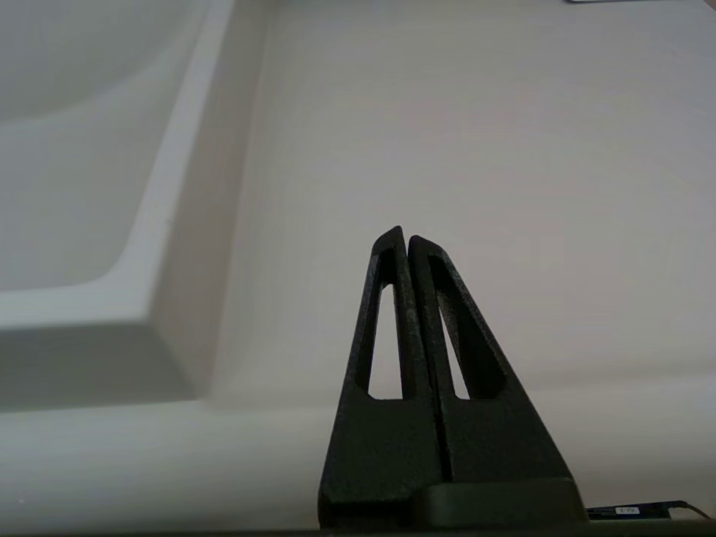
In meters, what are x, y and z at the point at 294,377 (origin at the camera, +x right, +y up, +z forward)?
(-0.028, -0.048, 0.211)

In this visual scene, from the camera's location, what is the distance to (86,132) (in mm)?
381

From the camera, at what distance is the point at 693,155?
287mm

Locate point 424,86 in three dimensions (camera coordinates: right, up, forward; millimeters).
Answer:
(49, 134, 353)

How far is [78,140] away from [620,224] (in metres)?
0.38

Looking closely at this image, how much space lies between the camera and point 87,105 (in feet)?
1.33

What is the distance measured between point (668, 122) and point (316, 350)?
0.28m

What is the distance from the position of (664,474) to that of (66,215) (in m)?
0.36

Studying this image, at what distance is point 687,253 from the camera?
9.47 inches

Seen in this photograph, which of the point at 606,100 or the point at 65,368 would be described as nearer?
the point at 65,368

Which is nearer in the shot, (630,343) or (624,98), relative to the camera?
(630,343)

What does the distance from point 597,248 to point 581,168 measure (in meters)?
0.07

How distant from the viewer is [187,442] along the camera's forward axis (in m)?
0.18

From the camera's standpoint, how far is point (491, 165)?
0.29 metres

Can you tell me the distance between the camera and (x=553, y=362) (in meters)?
0.21

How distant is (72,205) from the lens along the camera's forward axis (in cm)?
32.4

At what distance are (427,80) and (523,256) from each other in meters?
0.18

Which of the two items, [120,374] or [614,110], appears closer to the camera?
[120,374]

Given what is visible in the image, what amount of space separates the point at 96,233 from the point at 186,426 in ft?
0.57

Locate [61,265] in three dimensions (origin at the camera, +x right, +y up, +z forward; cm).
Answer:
(-17.6, 0.1, 29.0)

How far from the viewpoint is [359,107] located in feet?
1.12
